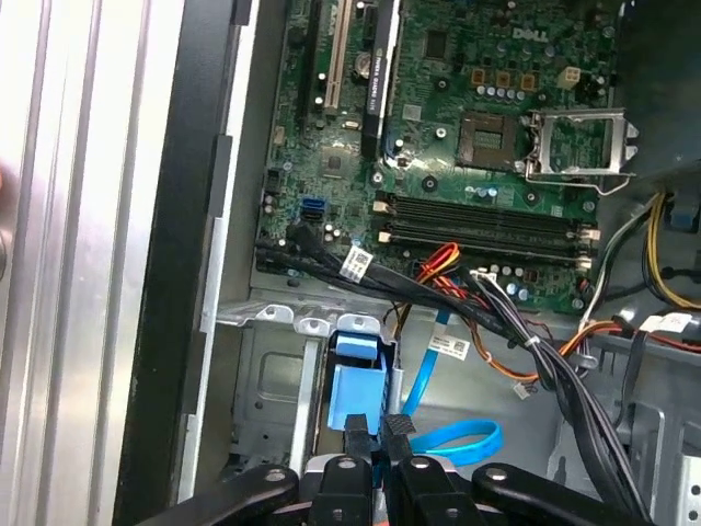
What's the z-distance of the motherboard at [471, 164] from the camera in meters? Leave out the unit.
0.316
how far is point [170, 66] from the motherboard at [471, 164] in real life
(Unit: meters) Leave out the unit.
0.247
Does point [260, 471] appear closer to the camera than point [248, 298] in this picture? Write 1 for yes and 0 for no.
1
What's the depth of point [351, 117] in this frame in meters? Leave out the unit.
0.319
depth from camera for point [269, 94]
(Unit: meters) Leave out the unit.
0.307
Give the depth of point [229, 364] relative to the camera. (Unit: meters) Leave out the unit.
0.294
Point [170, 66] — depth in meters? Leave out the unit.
0.341
